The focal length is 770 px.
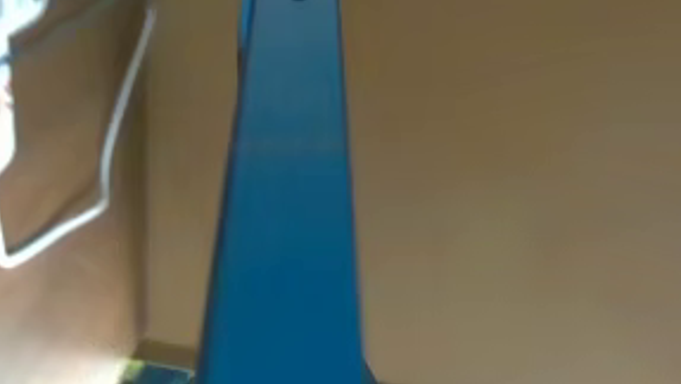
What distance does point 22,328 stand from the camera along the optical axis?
63.4cm

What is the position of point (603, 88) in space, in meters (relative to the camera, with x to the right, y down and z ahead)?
(0.269, -0.107, 0.794)

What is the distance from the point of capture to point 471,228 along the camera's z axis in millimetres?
881

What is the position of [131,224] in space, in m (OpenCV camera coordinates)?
(-0.241, 0.036, 0.888)

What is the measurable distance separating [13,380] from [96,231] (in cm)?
18.4

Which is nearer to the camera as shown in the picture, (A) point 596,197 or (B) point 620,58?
(B) point 620,58

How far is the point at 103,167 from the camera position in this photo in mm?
767

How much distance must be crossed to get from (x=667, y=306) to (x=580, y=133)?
0.761ft

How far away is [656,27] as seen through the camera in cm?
76.3

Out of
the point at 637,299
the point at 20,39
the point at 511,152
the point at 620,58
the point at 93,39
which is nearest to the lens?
the point at 20,39

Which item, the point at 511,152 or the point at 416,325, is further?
the point at 416,325

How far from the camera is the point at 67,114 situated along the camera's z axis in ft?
2.188

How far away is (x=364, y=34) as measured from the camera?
2.645 feet

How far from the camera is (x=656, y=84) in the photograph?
0.785 m

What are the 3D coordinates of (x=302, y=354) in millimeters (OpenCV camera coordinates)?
(-4, 15, 75)

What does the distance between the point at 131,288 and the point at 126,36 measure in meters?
0.304

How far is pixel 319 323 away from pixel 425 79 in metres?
0.755

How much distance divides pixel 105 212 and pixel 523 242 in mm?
456

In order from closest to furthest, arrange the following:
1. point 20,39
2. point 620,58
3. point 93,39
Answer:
point 20,39
point 93,39
point 620,58

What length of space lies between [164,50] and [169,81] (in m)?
0.036

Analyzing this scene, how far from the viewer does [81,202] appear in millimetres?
727

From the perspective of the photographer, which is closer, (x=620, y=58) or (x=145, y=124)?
(x=620, y=58)

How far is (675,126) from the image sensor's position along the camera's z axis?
2.628 feet
